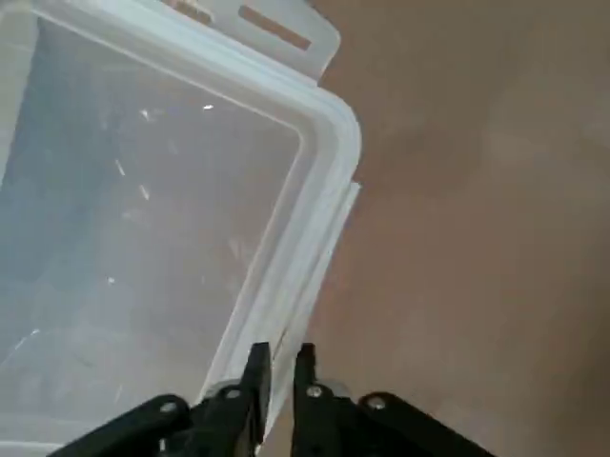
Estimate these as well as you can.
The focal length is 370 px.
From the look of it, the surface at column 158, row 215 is 0.223 m from the camera.
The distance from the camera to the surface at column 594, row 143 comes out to 0.261 m.
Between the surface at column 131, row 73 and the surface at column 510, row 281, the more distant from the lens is the surface at column 510, row 281.
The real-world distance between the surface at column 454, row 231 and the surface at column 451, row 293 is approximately 0.049 m.
